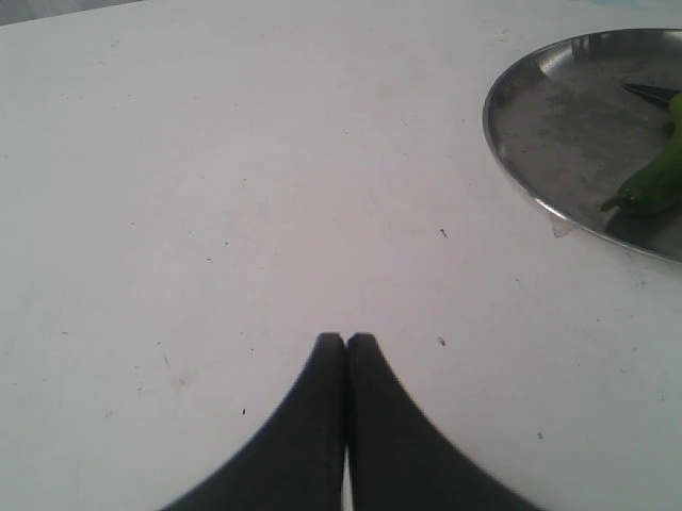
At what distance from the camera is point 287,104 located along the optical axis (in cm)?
42.2

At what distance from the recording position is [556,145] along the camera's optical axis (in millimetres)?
343

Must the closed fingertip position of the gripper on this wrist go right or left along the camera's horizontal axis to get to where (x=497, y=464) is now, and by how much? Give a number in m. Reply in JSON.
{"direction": "right", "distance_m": 0.057}

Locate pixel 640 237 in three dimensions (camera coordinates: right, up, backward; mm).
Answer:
(157, -3, -276)

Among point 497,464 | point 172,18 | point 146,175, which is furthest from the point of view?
point 172,18

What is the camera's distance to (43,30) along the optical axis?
60.9 centimetres

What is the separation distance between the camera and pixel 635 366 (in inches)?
8.77

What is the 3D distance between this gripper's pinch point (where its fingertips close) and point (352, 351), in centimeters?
1.7

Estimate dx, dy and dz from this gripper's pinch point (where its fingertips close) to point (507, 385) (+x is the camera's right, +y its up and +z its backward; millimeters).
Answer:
(69, -33, -102)

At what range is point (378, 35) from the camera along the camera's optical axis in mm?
507

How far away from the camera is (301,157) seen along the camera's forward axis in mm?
365

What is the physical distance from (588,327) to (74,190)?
0.33 m

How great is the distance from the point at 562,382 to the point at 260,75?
0.36m

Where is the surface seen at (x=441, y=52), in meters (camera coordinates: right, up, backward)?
(0.090, 0.158, -0.464)

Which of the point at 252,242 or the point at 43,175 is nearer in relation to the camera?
the point at 252,242

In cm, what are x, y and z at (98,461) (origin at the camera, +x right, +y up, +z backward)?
(-9.7, -9.3, -21.4)

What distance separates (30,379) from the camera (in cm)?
24.7

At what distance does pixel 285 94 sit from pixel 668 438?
1.147ft

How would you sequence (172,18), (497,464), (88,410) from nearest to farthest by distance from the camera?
(497,464) → (88,410) → (172,18)

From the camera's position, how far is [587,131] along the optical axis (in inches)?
13.85

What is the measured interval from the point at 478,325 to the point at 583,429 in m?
0.06

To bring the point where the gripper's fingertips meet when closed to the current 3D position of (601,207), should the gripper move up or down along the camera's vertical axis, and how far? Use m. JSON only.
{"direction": "up", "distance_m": 0.046}

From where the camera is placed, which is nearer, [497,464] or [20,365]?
[497,464]

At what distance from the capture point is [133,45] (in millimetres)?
548

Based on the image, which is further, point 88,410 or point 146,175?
point 146,175

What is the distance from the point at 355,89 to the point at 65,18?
42.1 cm

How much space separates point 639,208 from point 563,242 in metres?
0.05
